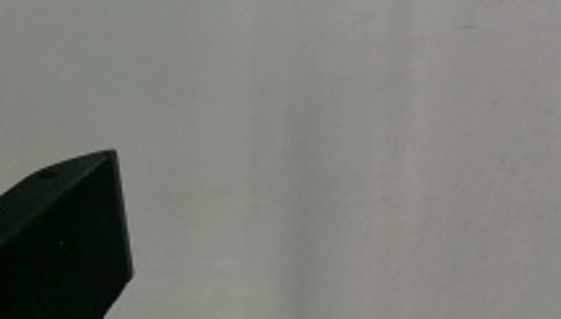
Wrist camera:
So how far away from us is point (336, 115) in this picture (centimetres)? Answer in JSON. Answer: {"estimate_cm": 20.1}
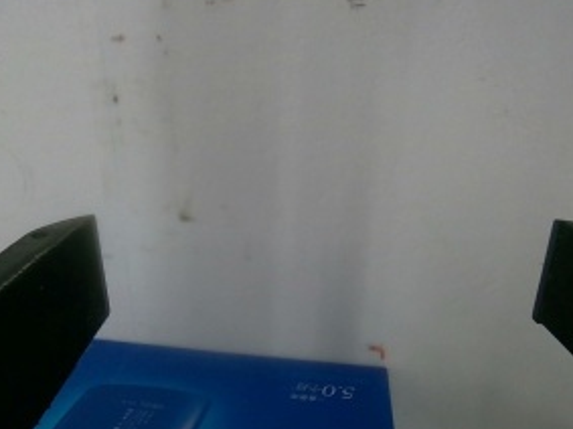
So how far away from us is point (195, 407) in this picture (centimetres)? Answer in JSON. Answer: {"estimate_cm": 21.7}
